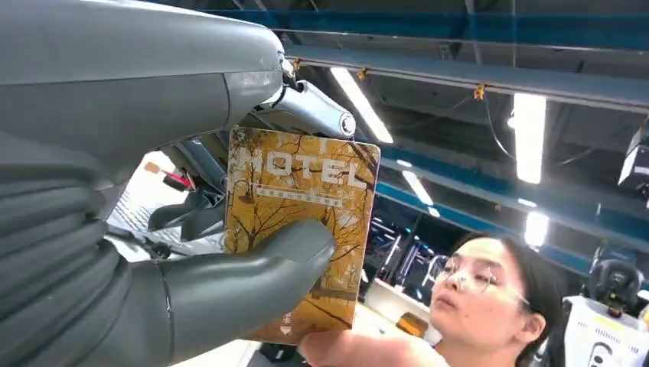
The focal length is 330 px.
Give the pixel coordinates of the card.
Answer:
[298,195]

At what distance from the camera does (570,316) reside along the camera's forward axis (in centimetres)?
138.4
